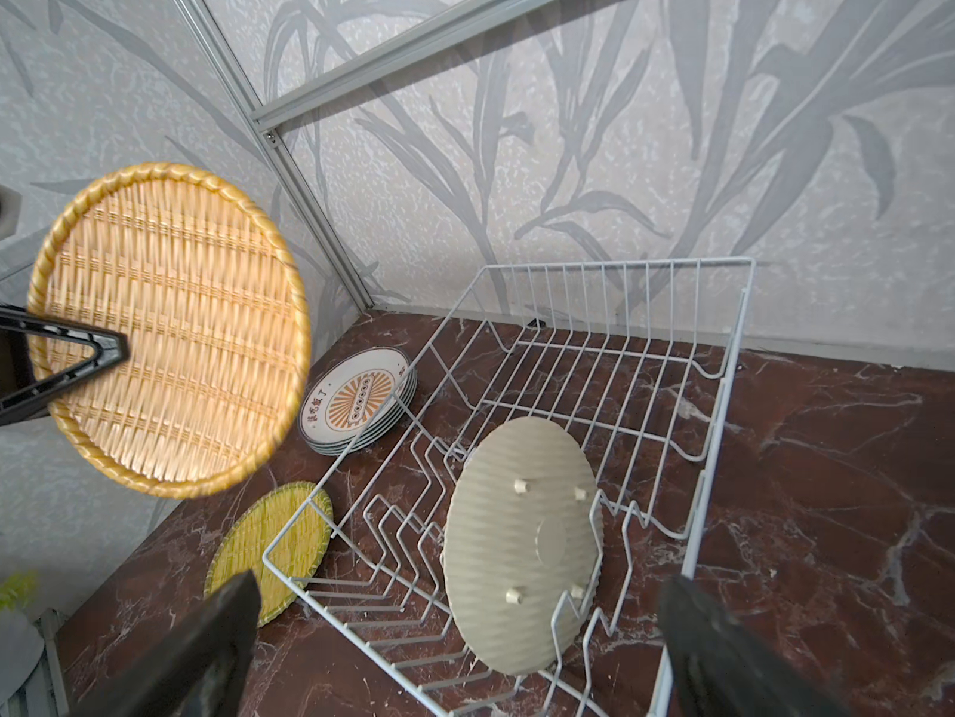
The separation between the fingertips and the pale textured plate @ (521, 539) measures 8.8 in.
